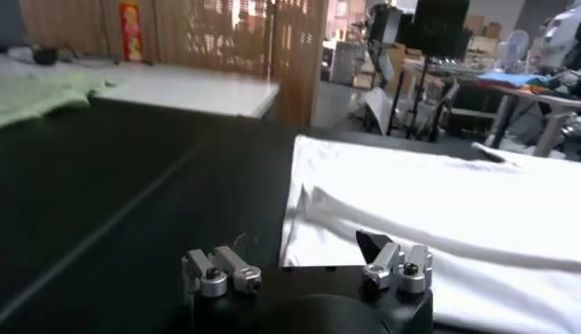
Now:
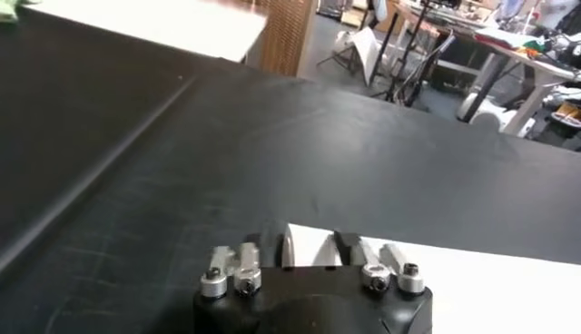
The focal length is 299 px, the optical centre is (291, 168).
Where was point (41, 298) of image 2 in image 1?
[111, 271]
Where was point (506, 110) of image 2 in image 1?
[527, 146]
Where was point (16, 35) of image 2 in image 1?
[88, 115]
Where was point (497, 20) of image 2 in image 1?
[502, 66]
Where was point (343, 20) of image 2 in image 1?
[355, 85]
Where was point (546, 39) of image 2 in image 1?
[552, 76]
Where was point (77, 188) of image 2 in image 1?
[132, 206]
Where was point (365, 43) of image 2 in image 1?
[377, 100]
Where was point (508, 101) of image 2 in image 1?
[531, 138]
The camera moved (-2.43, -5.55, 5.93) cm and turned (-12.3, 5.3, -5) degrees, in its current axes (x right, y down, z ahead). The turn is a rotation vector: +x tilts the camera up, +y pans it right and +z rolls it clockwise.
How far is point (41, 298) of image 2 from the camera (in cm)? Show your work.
Match in image 1: (111, 271)
Lens distortion: small
With the camera's turn undone = (111, 271) rotated by (12.3, -5.3, 5) degrees = (74, 190)
Shift in y = 190 − 298 = -108 px
Pixels from centre = 190 − 168 = 22 px
Depth = (focal length × move down − pixels from centre × move ahead) ÷ shift = (299 × (-5.55) − 22 × 5.93) ÷ (-108) = (-1659.45 − 130.46) ÷ (-108) = -1789.91 ÷ (-108) = 16.6 cm
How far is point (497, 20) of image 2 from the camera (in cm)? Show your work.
Match in image 1: (502, 66)
Lens distortion: small
With the camera's turn undone = (502, 66) rotated by (12.3, -5.3, 5) degrees = (491, 16)
Shift in x = 491 − 497 = -6 px, too small to triangulate
Depth ≈ 327.3 cm
